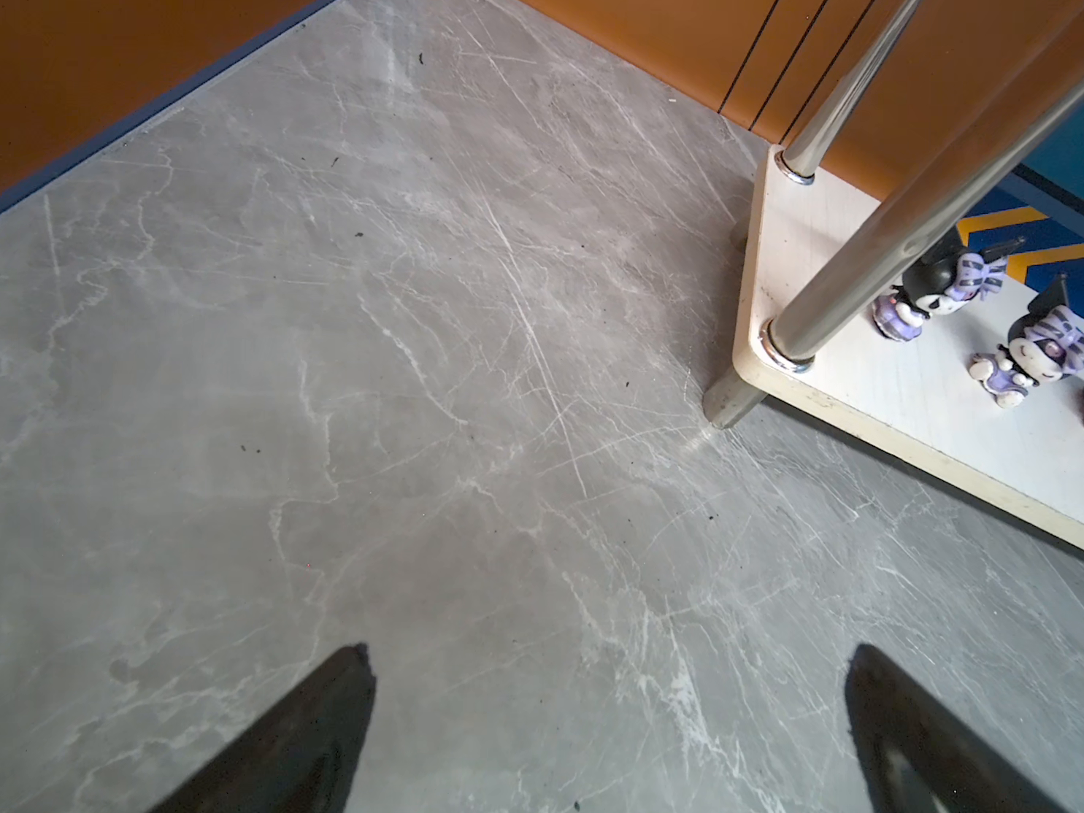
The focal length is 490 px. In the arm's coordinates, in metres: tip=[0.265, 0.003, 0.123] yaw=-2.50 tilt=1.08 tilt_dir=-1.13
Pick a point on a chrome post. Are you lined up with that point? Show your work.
Chrome post: at (799, 160)
Going straight down, the gripper lands at: (498, 707)
Gap right in the picture ≈ 0.151 m
Gap up in the picture ≈ 0.286 m
Picture right, in the arm's axes = (cos(yaw), sin(yaw)) = (cos(-2.50), sin(-2.50)) = (-0.801, -0.598)
Picture up, in the arm's axes = (-sin(yaw), cos(yaw)) = (0.598, -0.801)
Move = gap right × picture right + gap up × picture up = 0.151 × (-0.801, -0.598) + 0.286 × (0.598, -0.801) = (0.050, -0.319) m
Goal = tip + move = (0.265, 0.003) + (0.050, -0.319) = (0.315, -0.316) m
Distance to move = √(0.050² + (-0.319)²) = 0.323 m
Lined up (within 0.02 m)? 0.323 ≥ 0.02, so no
